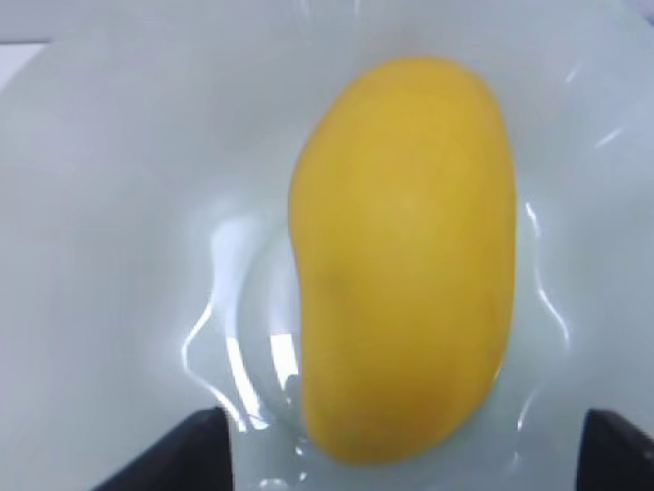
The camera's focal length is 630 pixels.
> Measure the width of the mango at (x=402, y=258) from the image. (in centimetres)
6.0 centimetres
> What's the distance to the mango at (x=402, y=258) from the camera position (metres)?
0.153 metres
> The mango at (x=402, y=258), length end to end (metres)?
0.107 metres
